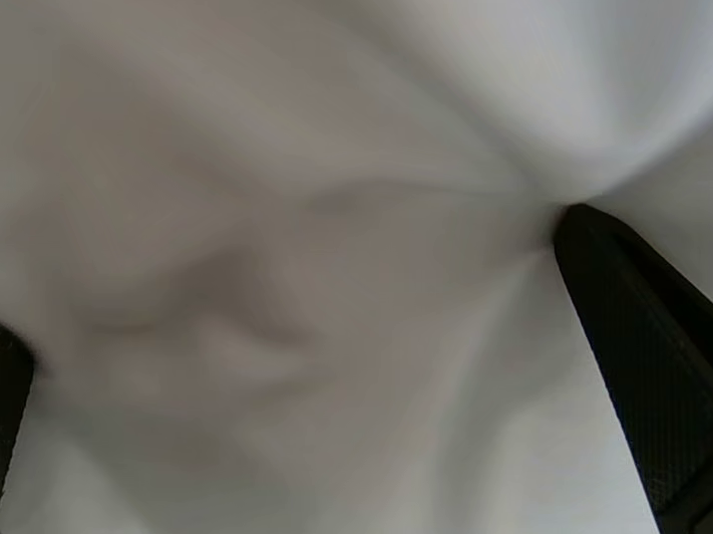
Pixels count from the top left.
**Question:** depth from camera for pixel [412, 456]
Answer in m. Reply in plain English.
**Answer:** About 0.142 metres from the camera.

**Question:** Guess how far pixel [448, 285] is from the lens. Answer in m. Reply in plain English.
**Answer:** Close to 0.127 metres.

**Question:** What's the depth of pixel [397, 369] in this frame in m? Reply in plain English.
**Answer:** Maybe 0.132 metres.

